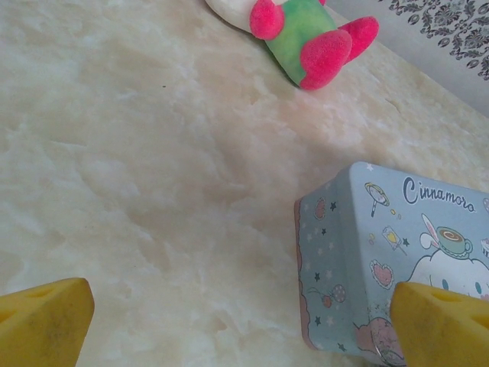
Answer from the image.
Q1. Left or right: where is the pale blue tin @ <382, 252> relative to the jaws? Tell me briefly.
A1. My answer: right.

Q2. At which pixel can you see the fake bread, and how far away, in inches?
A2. No fake bread in view, so I can't say.

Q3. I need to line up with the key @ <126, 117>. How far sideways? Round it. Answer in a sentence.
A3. I don't see a key.

